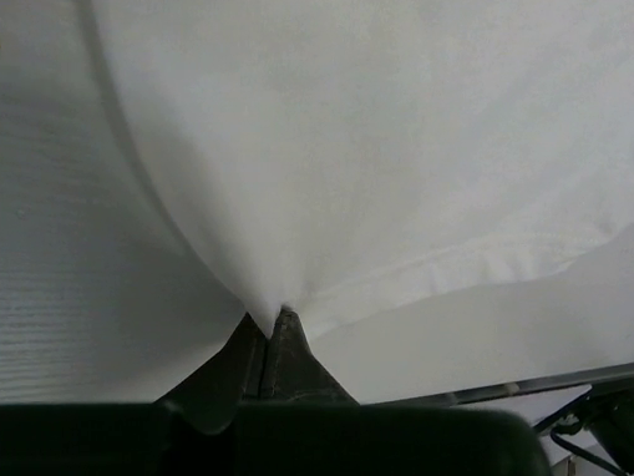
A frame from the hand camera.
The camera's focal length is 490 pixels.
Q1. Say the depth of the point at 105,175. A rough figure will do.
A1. about 99 millimetres

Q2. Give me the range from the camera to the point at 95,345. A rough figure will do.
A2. about 134 millimetres

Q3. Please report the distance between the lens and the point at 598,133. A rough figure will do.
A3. about 166 millimetres

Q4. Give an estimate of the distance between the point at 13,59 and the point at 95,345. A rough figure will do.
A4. about 83 millimetres

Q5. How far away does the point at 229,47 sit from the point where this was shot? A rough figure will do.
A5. about 94 millimetres

